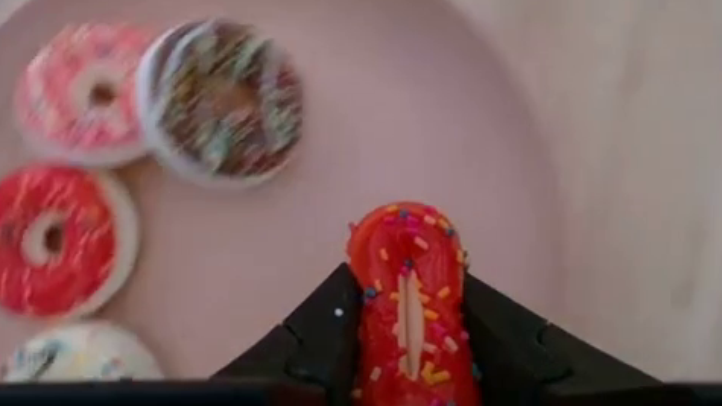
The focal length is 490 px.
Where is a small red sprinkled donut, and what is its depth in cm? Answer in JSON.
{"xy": [52, 247], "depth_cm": 13.6}
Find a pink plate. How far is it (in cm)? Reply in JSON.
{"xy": [420, 133], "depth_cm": 15.9}
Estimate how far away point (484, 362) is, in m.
0.075
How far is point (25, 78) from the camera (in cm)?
14.5
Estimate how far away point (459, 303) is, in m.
0.085
